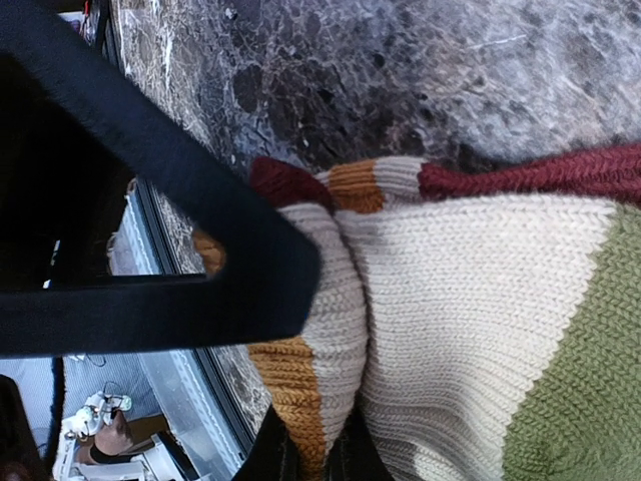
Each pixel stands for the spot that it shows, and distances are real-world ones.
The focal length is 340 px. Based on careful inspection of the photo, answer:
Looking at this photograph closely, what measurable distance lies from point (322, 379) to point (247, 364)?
0.346ft

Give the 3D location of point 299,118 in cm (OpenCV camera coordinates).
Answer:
(-0.3, -3.2, 8.6)

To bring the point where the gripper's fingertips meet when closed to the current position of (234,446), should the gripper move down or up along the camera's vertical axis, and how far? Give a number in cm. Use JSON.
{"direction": "down", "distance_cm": 10.9}

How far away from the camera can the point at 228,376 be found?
0.18m

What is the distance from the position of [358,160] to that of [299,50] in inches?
1.32

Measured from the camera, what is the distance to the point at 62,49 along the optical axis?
1.43 inches

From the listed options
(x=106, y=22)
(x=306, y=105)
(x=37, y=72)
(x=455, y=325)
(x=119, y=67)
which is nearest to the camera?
(x=37, y=72)

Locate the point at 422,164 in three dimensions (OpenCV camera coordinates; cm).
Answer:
(2.1, -1.4, 6.1)

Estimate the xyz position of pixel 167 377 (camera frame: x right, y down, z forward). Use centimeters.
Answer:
(-16.4, 15.7, 34.9)

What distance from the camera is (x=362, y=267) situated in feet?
0.22

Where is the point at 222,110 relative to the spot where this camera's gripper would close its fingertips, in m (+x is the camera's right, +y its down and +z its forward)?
(-0.032, -0.098, 0.021)

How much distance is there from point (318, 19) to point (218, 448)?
0.33 m

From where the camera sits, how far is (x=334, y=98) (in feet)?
0.25

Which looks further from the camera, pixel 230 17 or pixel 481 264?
pixel 230 17

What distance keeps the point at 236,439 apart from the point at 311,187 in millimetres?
232

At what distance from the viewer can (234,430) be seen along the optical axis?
21.9 centimetres

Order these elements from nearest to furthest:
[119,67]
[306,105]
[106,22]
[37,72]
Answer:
[37,72] < [306,105] < [119,67] < [106,22]

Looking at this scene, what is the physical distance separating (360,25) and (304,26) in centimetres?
1.8

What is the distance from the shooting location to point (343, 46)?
6.8 centimetres

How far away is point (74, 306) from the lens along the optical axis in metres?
0.04

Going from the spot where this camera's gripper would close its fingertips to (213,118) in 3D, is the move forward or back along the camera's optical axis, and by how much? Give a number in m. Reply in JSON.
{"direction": "forward", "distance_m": 0.027}

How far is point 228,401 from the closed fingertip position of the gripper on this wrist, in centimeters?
13.5

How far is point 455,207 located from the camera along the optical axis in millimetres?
55

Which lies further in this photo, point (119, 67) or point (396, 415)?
point (119, 67)

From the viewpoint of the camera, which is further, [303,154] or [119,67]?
[119,67]

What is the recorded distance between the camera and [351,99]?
0.235ft

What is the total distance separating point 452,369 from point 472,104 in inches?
1.90
